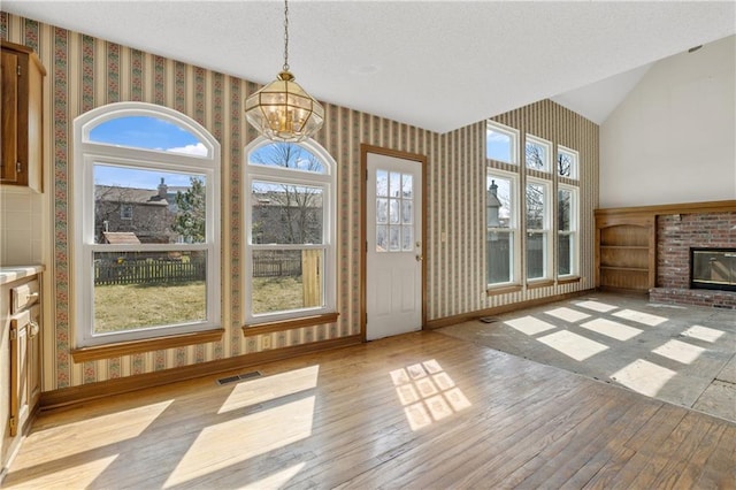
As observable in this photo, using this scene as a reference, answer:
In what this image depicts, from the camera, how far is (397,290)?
14.2ft

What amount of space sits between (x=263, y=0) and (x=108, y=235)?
1.99m

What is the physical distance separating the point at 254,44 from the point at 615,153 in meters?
7.65

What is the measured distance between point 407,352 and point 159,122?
3007 millimetres

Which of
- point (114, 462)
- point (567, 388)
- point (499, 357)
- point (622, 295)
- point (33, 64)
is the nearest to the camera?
point (114, 462)

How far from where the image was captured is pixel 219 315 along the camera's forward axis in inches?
123

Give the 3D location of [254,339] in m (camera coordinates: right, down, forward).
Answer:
(-1.03, 0.86, 3.29)

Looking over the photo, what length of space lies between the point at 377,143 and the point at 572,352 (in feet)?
9.76

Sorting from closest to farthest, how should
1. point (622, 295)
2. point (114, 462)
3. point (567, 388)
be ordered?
point (114, 462), point (567, 388), point (622, 295)

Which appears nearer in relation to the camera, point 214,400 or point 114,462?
point 114,462

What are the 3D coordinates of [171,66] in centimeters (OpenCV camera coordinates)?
(-155, -141, 288)

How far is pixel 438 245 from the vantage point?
4707mm

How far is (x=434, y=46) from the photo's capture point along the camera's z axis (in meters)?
2.58

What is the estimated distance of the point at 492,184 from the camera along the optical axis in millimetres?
5574

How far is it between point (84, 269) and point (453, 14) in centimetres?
301

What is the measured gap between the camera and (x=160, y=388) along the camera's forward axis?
2.76 m

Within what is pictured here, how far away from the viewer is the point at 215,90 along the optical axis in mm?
3078

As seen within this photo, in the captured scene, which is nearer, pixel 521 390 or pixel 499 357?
pixel 521 390

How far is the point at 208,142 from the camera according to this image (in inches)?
120

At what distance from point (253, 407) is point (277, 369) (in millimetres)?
705

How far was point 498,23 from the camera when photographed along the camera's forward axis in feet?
7.56

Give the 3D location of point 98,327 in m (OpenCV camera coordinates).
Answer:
(-1.98, 0.60, 2.68)
